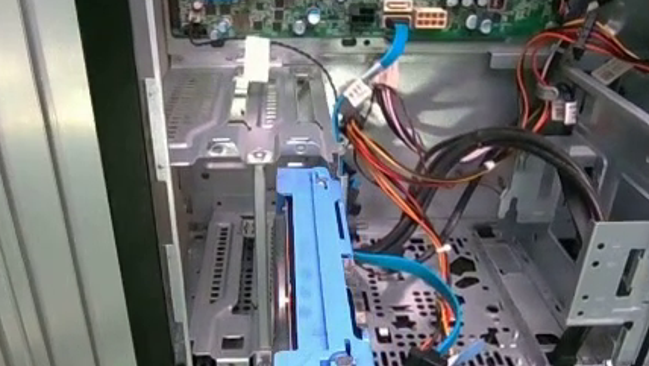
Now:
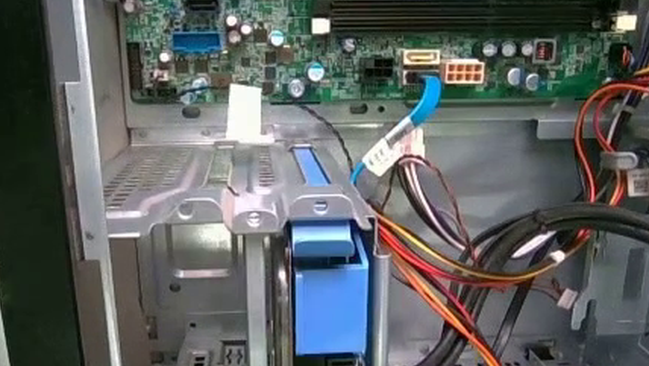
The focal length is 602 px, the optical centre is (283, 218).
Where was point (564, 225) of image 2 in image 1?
[494, 143]
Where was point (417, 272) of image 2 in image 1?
[383, 176]
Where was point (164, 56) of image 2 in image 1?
[197, 5]
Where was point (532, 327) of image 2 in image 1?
[484, 211]
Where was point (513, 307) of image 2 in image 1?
[463, 198]
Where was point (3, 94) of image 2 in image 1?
[111, 88]
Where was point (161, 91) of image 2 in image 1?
[194, 29]
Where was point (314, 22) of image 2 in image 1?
out of view
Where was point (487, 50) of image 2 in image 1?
[450, 1]
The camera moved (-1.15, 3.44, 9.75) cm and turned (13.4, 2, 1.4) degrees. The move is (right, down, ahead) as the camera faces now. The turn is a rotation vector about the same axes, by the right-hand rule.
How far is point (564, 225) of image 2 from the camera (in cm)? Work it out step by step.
Same point in image 1: (494, 143)
Lens distortion: small
Corrected for the turn = (494, 143) rotated by (-13.4, -2, -1.4) degrees = (470, 280)
Parallax in x = 470 - 564 = -94 px
Pixels from centre = 470 - 283 = 187 px
Depth = (focal length × move right - pixels from centre × move ahead) / parallax = (602 × (-1.15) - 187 × 9.75) / (-94) = (-692.3 - 1823.25) / (-94) = -2515.55 / (-94) = 26.8 cm
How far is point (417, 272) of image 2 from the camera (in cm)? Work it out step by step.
Same point in image 1: (383, 176)
Lens distortion: small
Corrected for the turn = (383, 176) rotated by (-13.4, -2, -1.4) degrees = (363, 315)
Parallax in x = 363 - 417 = -54 px
Pixels from centre = 363 - 283 = 80 px
Depth = (focal length × move right - pixels from centre × move ahead) / parallax = (602 × (-1.15) - 80 × 9.75) / (-54) = (-692.3 - 780) / (-54) = -1472.3 / (-54) = 27.3 cm
